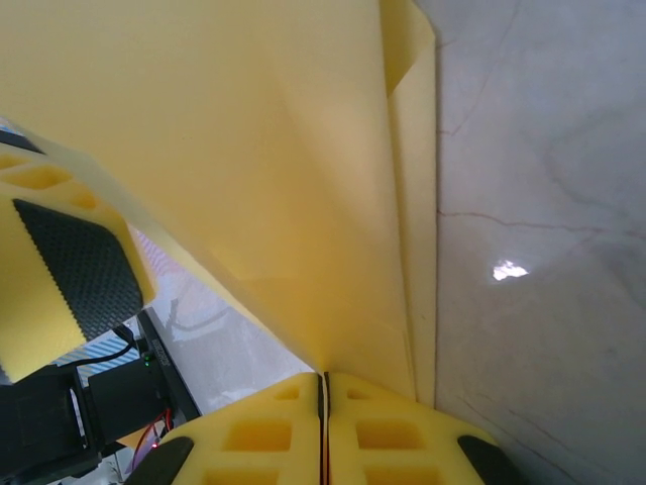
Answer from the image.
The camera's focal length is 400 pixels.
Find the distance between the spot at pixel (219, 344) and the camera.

I'd say 195 mm.

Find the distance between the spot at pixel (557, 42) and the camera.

I'd say 42 mm.

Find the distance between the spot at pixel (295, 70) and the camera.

I'd say 64 mm.

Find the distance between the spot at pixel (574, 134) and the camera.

I'd say 43 mm.

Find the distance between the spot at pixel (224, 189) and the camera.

I'd say 76 mm.

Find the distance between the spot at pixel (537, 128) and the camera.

I'd say 46 mm.

